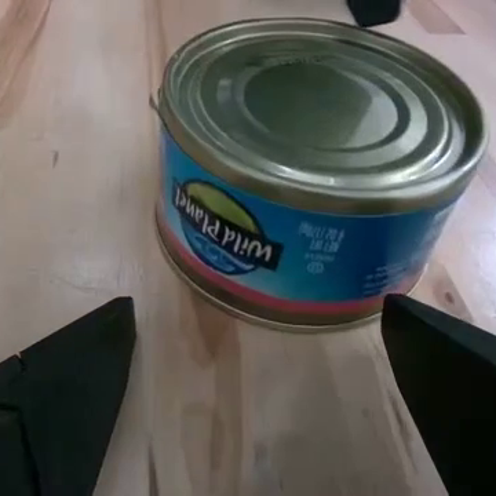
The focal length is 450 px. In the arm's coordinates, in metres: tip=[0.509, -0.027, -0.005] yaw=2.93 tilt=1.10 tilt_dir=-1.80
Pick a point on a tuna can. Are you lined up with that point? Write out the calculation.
Tuna can: at (318, 166)
Spot straight below the gripper: (270, 321)
Offset right in the image: about 0.007 m
Offset up in the image: about 0.015 m
Image right, in the arm's axes = (cos(yaw), sin(yaw)) = (cos(2.93), sin(2.93)) = (-0.978, 0.210)
Image up, in the arm's axes = (-sin(yaw), cos(yaw)) = (-0.210, -0.978)
Move = offset right * image right + offset up * image up = 0.007 * (-0.978, 0.210) + 0.015 * (-0.210, -0.978) = (-0.010, -0.013) m
New position = tip + move = (0.509, -0.027) + (-0.010, -0.013) = (0.499, -0.040) m
Distance to move = sqrt((-0.010)^2 + (-0.013)^2) = 0.016 m
Lined up (within 0.02 m)? 0.016 < 0.02, so yes
